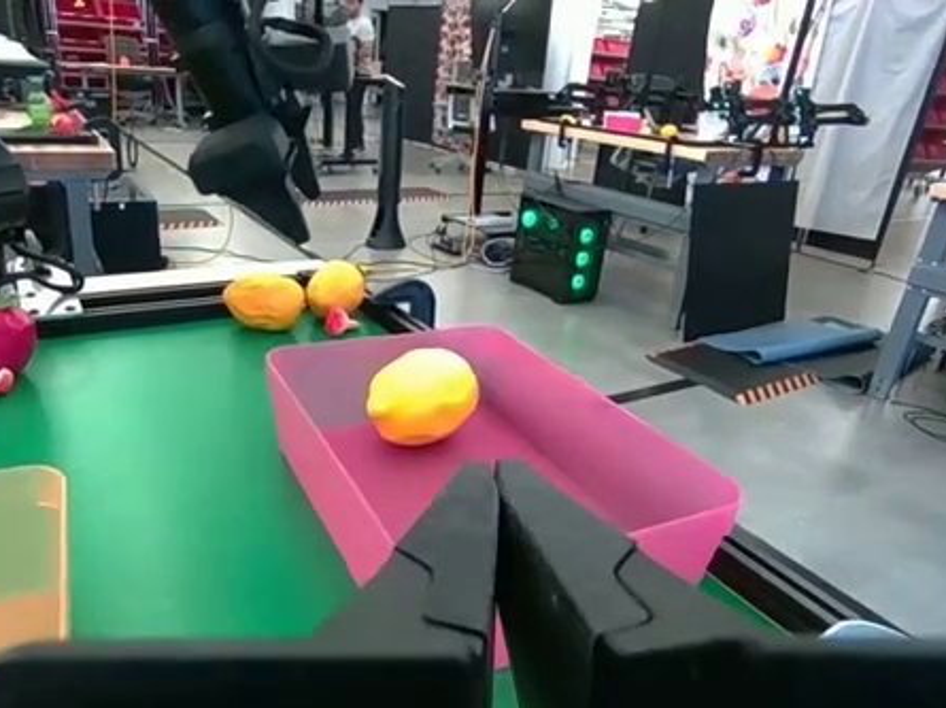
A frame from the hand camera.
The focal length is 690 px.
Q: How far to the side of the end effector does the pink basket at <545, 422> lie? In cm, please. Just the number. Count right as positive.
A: 8.1
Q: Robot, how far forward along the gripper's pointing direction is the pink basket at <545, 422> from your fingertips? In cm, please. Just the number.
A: 34.4
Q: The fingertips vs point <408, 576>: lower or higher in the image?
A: higher
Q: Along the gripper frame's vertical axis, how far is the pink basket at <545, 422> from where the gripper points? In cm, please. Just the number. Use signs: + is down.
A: 14.1
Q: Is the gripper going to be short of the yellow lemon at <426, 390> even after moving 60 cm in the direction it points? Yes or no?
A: no
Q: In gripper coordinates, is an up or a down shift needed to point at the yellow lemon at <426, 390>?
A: down
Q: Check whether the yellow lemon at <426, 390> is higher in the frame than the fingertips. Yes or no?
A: yes
